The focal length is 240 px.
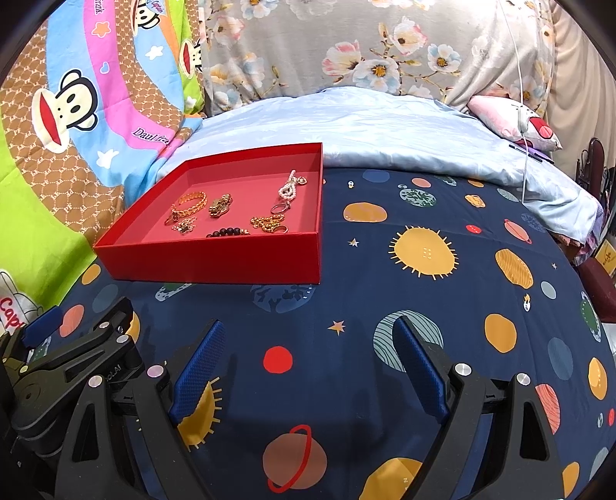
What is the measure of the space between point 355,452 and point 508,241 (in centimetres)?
27.1

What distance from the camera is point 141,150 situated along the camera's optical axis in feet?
1.257

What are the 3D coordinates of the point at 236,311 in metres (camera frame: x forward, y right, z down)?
(0.172, -0.055, 0.040)

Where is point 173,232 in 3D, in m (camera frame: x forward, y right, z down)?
(0.266, -0.171, -0.033)

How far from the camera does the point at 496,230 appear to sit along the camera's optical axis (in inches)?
8.95

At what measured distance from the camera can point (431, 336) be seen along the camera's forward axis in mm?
143

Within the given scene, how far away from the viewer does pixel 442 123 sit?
62.0 centimetres

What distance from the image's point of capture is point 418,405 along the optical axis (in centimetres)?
11.0

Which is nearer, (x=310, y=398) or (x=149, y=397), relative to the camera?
(x=149, y=397)

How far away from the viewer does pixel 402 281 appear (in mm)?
182

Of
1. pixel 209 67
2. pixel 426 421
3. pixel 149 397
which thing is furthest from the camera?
pixel 209 67

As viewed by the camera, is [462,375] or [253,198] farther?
[253,198]

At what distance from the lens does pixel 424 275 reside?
18.5 cm

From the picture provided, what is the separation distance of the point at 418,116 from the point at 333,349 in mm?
855

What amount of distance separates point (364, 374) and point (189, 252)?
15.2cm

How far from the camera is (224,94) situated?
896mm

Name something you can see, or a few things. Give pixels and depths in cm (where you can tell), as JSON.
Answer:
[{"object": "gold chain bracelet", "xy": [191, 202]}, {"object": "silver ring", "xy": [277, 209]}, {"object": "pale blue blanket", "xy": [366, 127], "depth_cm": 47.2}, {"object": "red shallow box", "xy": [208, 264], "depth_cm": 17.6}, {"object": "white cable", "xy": [525, 167]}, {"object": "small gold watch", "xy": [220, 204], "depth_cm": 28.5}]

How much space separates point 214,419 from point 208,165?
36.6cm
